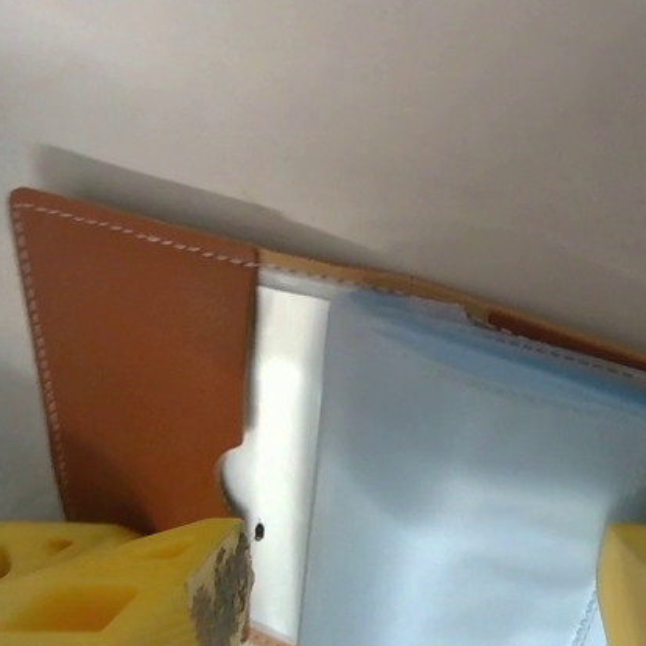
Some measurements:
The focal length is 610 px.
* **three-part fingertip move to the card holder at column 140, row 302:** Left by 5.7 cm / up by 2.2 cm / forward by 4.2 cm.
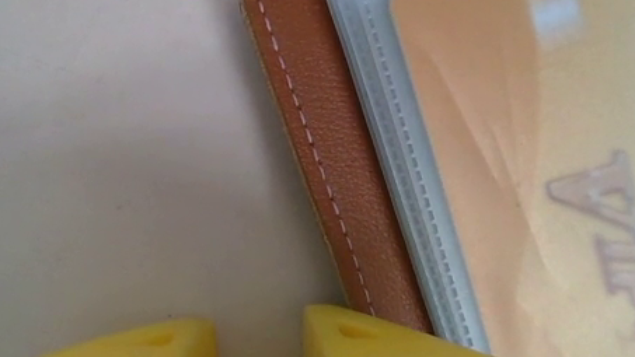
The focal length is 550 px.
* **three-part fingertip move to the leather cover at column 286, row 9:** Right by 0.5 cm / up by 5.2 cm / forward by 1.1 cm.
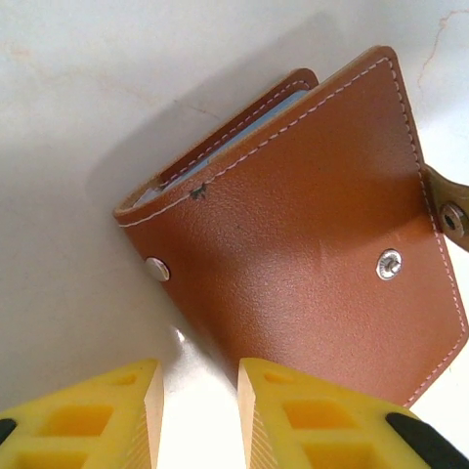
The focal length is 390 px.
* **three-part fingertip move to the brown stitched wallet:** Right by 1.5 cm / up by 3.4 cm / forward by 1.0 cm.
